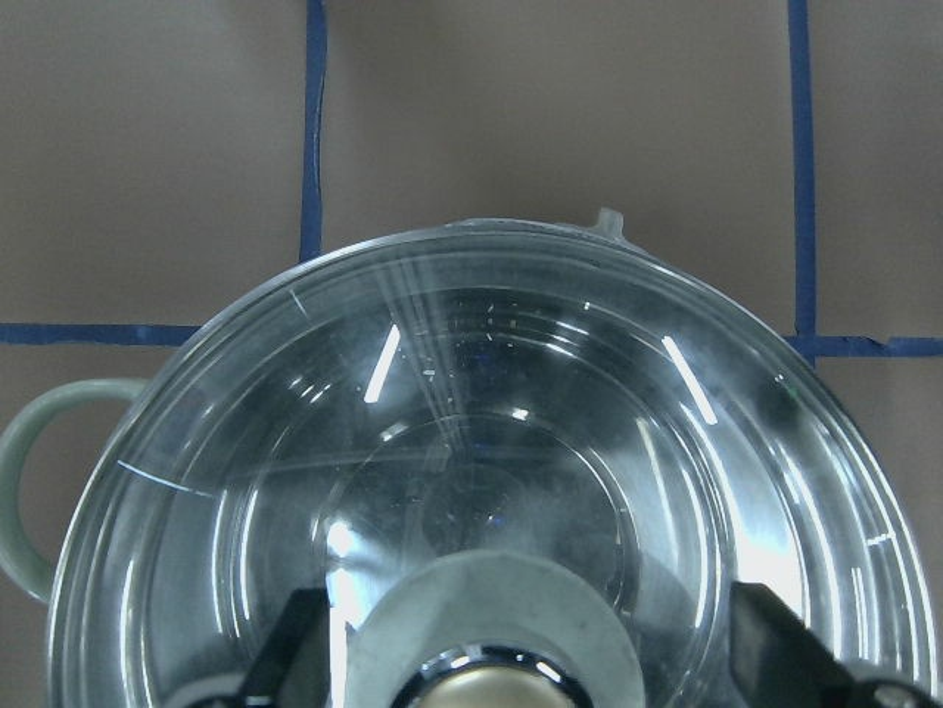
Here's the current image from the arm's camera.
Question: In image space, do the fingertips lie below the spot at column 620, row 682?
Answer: No.

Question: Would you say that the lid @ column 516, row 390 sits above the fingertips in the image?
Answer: Yes.

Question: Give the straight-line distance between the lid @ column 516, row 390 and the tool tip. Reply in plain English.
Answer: Measured from the fingertips, the lid is 12.3 cm away.

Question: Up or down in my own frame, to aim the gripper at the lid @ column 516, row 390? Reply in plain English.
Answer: In the end effector's frame, the vertical direction toward the lid @ column 516, row 390 is up.

